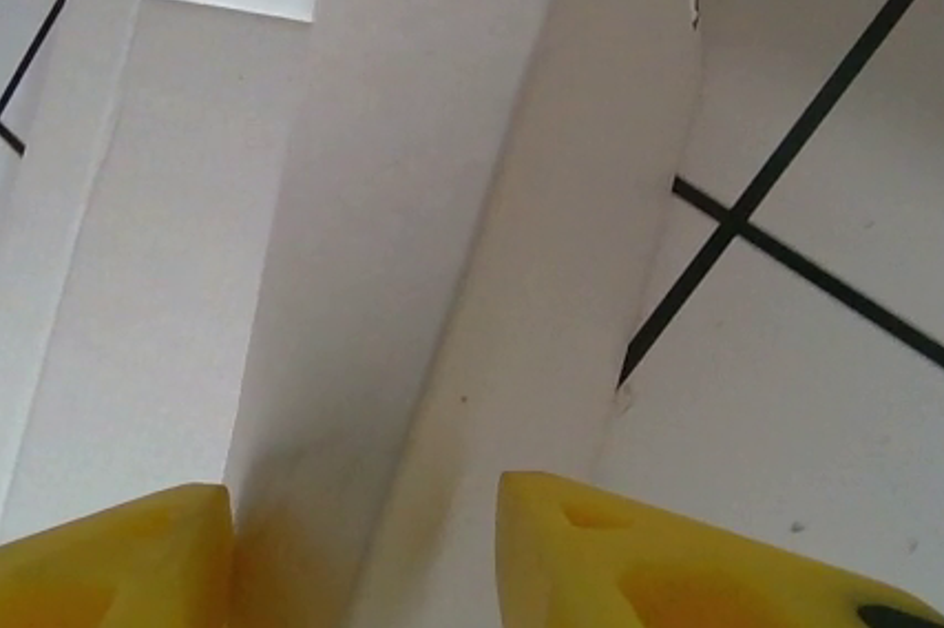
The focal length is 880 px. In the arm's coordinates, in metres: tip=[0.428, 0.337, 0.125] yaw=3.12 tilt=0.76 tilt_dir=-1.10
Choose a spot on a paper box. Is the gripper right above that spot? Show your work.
Paper box: pixel (390, 102)
Going straight down, the gripper lands at: (363, 521)
Offset right in the picture ≈ 0.011 m
Offset up in the picture ≈ 0.040 m
Picture right, in the arm's axes = (cos(yaw), sin(yaw)) = (cos(3.12), sin(3.12)) = (-1.000, 0.022)
Picture up, in the arm's axes = (-sin(yaw), cos(yaw)) = (-0.022, -1.000)
Move = offset right × picture right + offset up × picture up = 0.011 × (-1.000, 0.022) + 0.040 × (-0.022, -1.000) = (-0.012, -0.040) m
New position = tip + move = (0.428, 0.337) + (-0.012, -0.040) = (0.416, 0.297) m
Length of the move = √((-0.012)² + (-0.040)²) = 0.042 m
Lined up (within 0.02 m)? 0.042 ≥ 0.02, so no
